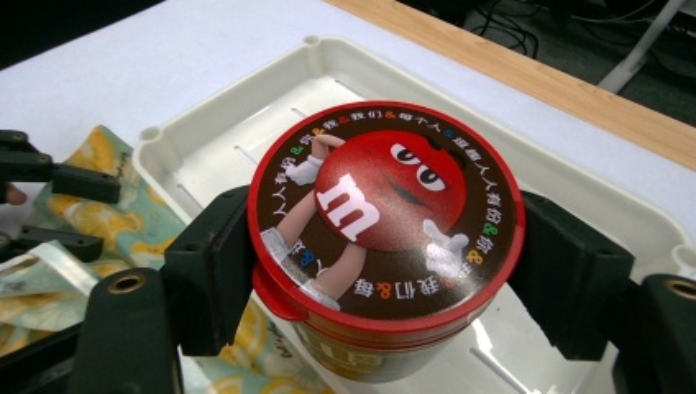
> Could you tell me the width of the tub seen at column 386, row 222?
6.7cm.
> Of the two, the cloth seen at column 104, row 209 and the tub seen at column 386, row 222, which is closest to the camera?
The tub.
